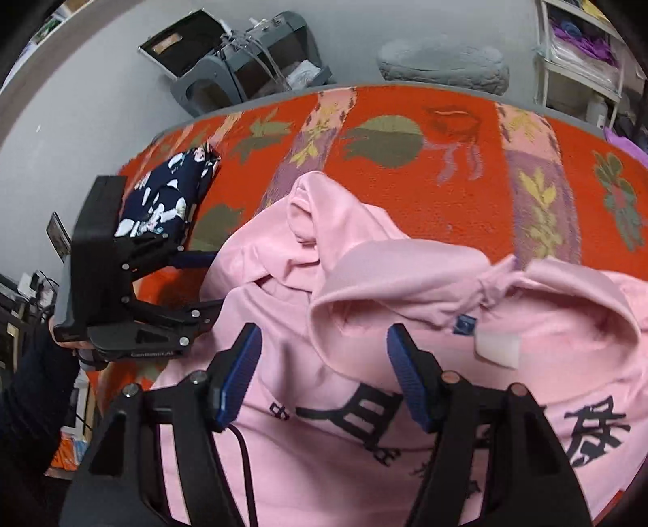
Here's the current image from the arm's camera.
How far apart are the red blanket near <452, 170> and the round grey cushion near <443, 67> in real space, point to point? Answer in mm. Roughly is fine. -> 404 millimetres
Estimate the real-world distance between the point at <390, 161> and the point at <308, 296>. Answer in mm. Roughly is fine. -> 140 millimetres
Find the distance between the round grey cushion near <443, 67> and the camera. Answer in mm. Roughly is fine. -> 355 millimetres
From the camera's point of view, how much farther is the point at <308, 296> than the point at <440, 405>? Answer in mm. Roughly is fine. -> 115 millimetres
